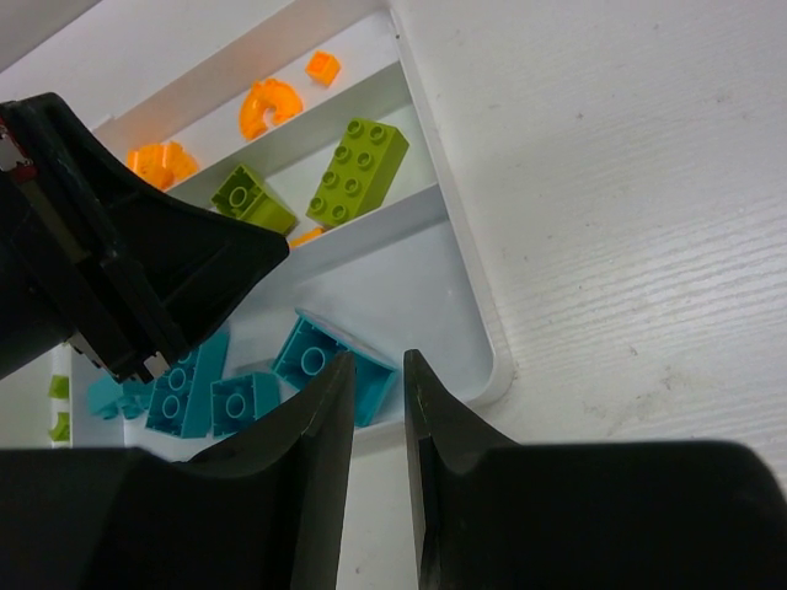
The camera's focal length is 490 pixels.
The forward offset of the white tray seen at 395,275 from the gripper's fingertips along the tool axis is 9.8 cm.
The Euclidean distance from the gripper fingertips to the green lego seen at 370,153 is 14.7 cm.
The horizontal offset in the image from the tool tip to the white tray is 0.5 cm to the right.
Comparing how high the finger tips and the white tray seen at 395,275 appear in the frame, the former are lower.
